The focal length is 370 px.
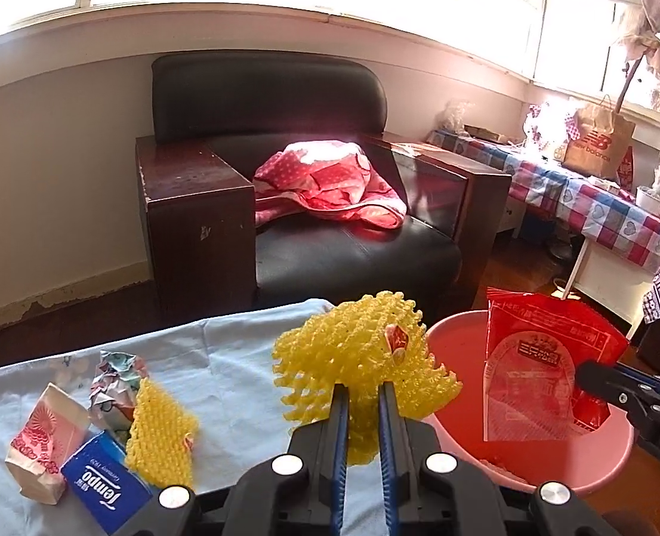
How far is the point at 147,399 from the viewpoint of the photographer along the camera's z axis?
0.745 ft

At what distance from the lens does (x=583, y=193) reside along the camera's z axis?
1190 millimetres

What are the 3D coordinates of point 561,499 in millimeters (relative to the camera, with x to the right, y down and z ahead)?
(47, 47, 53)

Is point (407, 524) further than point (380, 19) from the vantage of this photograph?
No

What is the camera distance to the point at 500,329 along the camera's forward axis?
0.192 m

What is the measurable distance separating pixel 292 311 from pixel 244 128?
0.816m

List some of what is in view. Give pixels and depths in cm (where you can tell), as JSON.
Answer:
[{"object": "yellow foam fruit-net sleeve", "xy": [362, 369]}, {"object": "blue tissue packet", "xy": [108, 486], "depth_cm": 18.1}, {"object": "crumpled printed wrapper", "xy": [114, 387], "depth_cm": 23.8}, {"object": "round pink plastic basin", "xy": [601, 471]}]

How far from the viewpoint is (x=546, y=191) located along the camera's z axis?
4.365 feet

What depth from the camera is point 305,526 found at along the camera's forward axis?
0.061 m

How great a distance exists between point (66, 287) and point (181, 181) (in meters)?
0.885

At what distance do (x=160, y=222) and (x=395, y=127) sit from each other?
4.559ft

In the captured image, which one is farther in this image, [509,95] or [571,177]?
[509,95]

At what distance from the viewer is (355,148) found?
992mm

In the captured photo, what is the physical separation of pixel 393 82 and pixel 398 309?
1587 mm

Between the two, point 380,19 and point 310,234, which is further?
point 380,19

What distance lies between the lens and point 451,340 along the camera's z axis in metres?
0.355

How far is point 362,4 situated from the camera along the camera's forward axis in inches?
48.10

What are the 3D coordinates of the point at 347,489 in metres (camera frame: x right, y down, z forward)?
(0.010, 0.157, 0.229)
